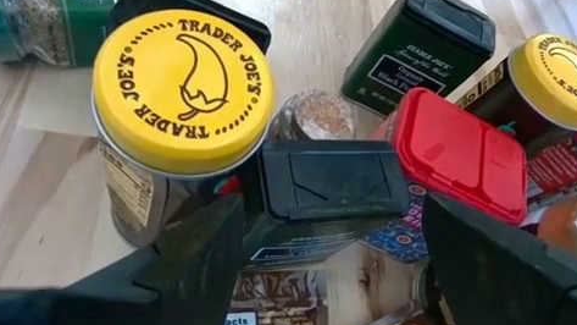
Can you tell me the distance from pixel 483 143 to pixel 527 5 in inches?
13.33

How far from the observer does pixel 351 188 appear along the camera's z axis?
14.0 centimetres

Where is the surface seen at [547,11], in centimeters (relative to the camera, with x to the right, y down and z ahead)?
(28.8, -16.7, 42.2)

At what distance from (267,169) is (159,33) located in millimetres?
53

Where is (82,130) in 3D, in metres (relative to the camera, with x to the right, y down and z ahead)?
(-0.103, -0.016, 0.200)

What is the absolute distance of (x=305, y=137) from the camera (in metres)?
0.17

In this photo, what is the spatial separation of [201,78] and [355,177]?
0.214 ft

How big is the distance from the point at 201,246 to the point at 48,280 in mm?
130

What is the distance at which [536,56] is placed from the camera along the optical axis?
0.17m

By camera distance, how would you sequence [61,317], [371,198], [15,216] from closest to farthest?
[61,317]
[371,198]
[15,216]

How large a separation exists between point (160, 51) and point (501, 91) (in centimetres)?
15.4

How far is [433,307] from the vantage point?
0.20 meters

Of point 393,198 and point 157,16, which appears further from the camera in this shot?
point 393,198

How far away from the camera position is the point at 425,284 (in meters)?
0.21

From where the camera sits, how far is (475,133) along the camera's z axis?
17.3cm

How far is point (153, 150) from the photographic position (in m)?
0.10

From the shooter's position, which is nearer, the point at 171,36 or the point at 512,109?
the point at 171,36

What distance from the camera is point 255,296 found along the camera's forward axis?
0.19 metres

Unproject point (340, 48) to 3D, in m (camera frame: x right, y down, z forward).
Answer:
(0.039, -0.084, 0.289)

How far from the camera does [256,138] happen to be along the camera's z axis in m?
0.11

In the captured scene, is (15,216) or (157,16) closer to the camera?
(157,16)

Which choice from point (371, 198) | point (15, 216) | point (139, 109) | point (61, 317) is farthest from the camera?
point (15, 216)
